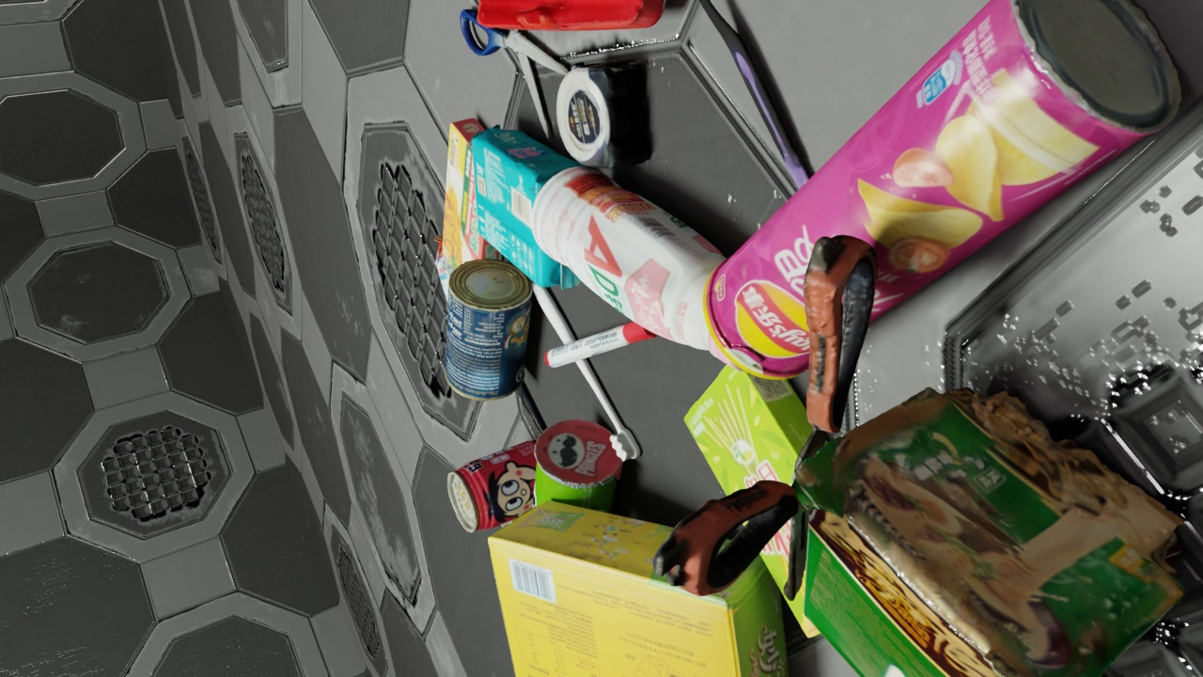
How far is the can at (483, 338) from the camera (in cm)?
78.2
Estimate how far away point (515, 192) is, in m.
0.65
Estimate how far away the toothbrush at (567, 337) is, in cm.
70.9
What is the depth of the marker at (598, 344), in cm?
65.7
